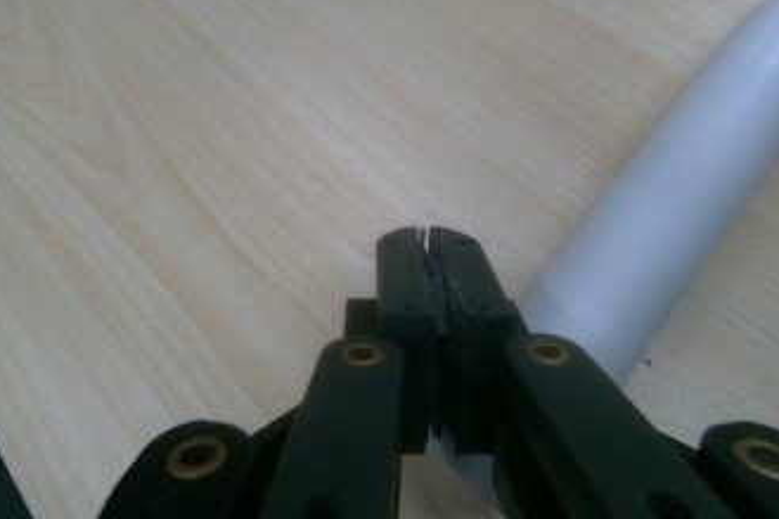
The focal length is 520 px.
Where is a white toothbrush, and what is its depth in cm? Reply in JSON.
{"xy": [704, 174], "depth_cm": 12.2}
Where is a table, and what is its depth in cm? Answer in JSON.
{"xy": [171, 129], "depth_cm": 15.4}
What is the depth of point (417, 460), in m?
0.094
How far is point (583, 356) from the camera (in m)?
0.070
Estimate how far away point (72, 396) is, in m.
0.127
